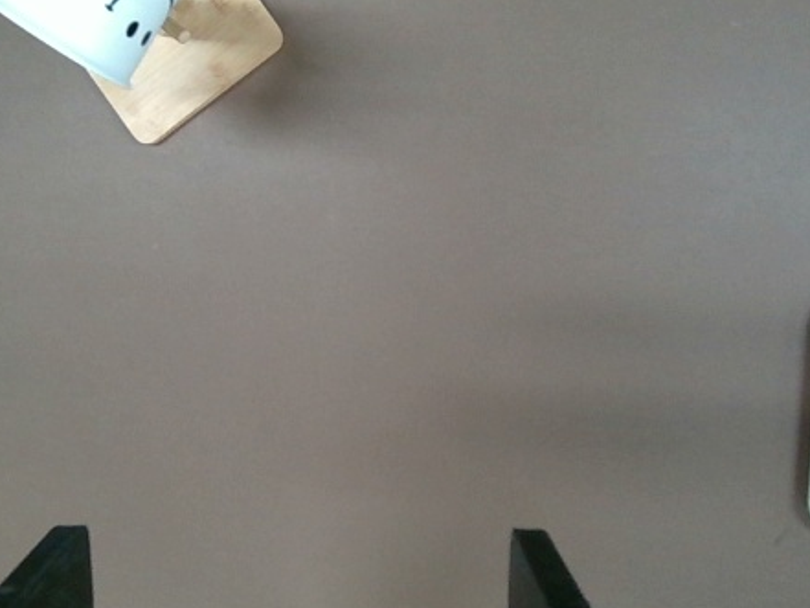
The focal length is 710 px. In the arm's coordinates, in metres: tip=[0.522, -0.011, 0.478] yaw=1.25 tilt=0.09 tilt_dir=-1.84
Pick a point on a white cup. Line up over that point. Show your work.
White cup: pixel (96, 4)
Going straight down, the gripper lands at: (383, 317)
Error right in the image ≈ -0.129 m
Error up in the image ≈ 0.193 m
Image right, in the arm's axes = (cos(yaw), sin(yaw)) = (cos(1.25), sin(1.25)) = (0.315, 0.949)
Image up, in the arm's axes = (-sin(yaw), cos(yaw)) = (-0.949, 0.315)
Move = error right · image right + error up · image up = -0.129 · (0.315, 0.949) + 0.193 · (-0.949, 0.315) = (-0.224, -0.062) m
Goal = tip + move = (0.522, -0.011) + (-0.224, -0.062) = (0.298, -0.073) m
Distance to move = √((-0.224)² + (-0.062)²) = 0.232 m
Already lined up (within 0.02 m)? 0.232 ≥ 0.02, so no
